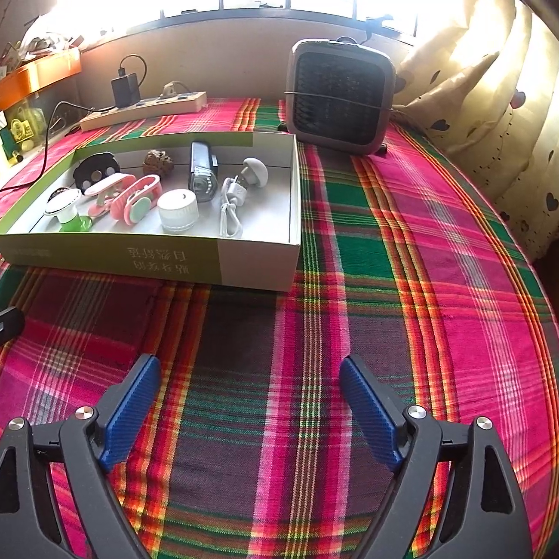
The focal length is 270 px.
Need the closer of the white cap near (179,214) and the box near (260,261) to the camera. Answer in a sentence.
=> Looking at the white cap near (179,214) and the box near (260,261), what sits nearer the lens is the box.
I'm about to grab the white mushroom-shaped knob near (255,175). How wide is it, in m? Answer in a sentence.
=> A grasp on the white mushroom-shaped knob near (255,175) requires a jaw opening of about 0.021 m.
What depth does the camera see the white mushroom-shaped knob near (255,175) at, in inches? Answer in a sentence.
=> The white mushroom-shaped knob near (255,175) appears at a camera distance of 7.5 in.
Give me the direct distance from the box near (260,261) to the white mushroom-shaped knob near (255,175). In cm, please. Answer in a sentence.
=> The distance from the box near (260,261) to the white mushroom-shaped knob near (255,175) is 9.8 cm.
